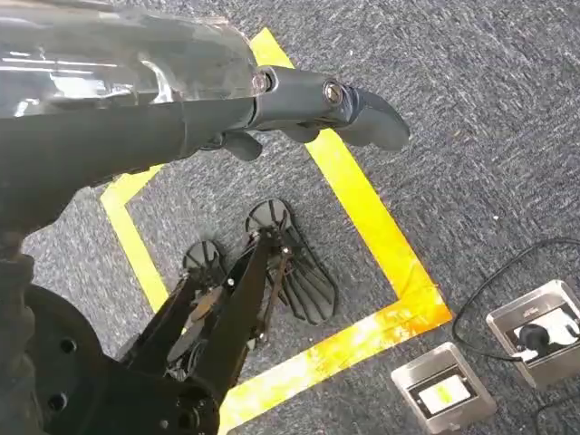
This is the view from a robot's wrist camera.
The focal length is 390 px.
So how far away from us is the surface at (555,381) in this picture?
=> 19.7 inches or so.
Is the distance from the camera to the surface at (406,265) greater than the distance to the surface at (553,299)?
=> Yes
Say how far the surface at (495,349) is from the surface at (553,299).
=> I get 4.2 inches.
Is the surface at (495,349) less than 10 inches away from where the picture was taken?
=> No
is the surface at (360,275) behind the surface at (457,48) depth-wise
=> Yes
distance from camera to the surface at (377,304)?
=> It's 24.5 inches away.
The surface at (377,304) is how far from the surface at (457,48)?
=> Straight line: 16.0 inches.
